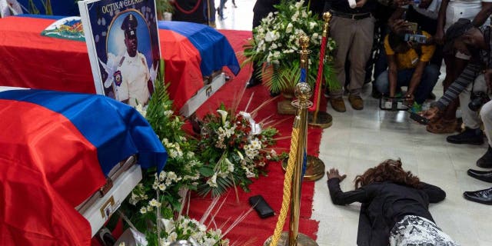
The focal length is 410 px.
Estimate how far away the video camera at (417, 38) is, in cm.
439.8
